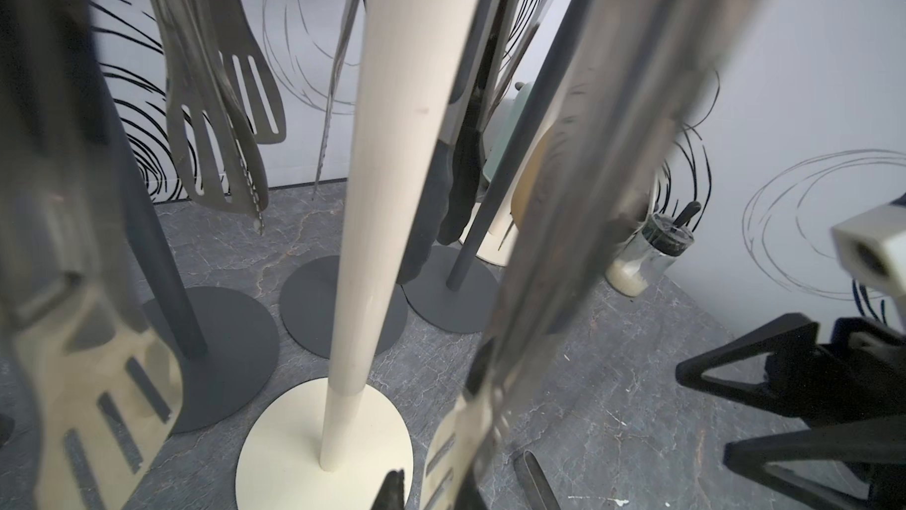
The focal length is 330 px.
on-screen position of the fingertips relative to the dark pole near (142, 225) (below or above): below
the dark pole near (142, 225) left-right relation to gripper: left
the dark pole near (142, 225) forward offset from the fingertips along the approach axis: 12.9 cm
